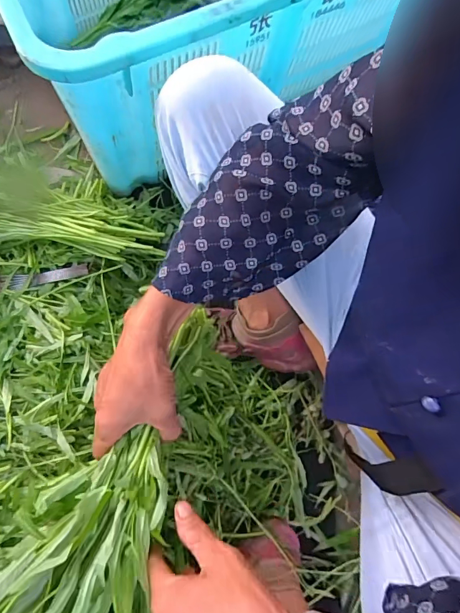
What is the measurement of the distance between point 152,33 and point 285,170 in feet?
0.79

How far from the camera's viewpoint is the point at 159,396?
34.7cm

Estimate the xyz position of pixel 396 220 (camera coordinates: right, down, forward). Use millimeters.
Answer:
(101, -55, 256)

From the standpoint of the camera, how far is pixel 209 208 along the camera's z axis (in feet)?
1.12

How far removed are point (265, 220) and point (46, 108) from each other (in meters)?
0.70

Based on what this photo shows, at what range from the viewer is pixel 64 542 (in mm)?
323

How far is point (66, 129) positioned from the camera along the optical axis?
2.495 feet

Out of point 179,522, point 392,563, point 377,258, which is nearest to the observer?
point 377,258

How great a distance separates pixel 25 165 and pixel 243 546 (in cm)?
77.8

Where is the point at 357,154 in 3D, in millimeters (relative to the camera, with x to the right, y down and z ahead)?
(84, -106, 275)

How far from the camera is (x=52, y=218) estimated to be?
0.66 metres

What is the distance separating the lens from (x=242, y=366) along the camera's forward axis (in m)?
0.72

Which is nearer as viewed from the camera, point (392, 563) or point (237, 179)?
point (237, 179)

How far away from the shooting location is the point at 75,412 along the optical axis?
0.55m

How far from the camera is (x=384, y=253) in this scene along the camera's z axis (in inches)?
10.73

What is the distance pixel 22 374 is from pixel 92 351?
0.11 metres

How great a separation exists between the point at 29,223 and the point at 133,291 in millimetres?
217

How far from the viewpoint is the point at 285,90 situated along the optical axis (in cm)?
66.7

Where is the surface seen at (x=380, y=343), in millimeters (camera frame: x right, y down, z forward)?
(102, 23, 290)

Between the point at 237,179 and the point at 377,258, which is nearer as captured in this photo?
the point at 377,258

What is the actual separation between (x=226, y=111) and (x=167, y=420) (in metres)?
0.31

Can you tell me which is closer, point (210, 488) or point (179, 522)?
point (179, 522)

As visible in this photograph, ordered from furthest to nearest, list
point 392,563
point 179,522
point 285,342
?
1. point 285,342
2. point 392,563
3. point 179,522
